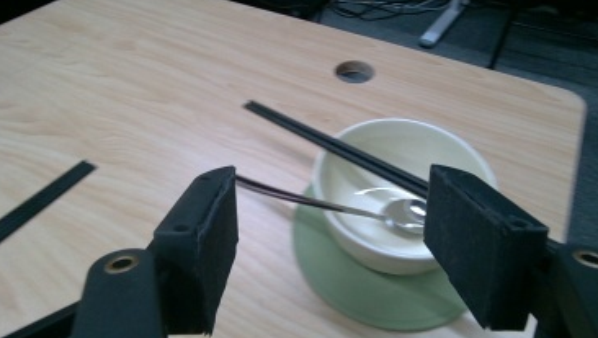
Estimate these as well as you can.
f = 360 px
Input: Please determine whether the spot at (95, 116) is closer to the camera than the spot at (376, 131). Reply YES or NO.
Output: NO
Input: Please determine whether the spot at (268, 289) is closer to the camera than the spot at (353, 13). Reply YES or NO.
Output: YES
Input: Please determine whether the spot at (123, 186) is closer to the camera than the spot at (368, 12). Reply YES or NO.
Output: YES
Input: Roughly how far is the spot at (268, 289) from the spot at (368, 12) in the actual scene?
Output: approx. 1837 millimetres
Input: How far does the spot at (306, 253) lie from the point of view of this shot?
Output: approx. 282 millimetres
